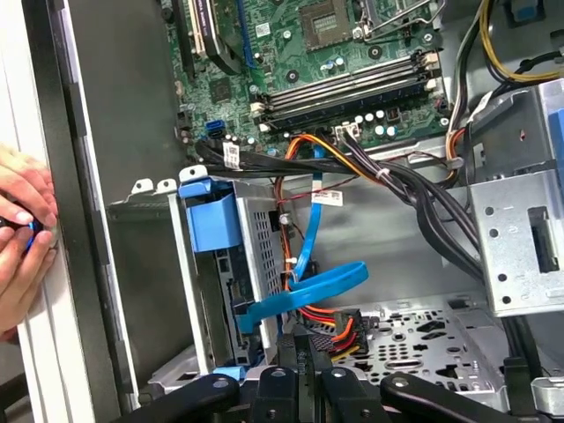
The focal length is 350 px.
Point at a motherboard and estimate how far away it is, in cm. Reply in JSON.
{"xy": [269, 70], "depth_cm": 32.8}
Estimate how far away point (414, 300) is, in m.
0.319
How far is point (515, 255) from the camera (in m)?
0.153
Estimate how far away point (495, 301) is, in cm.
15.6
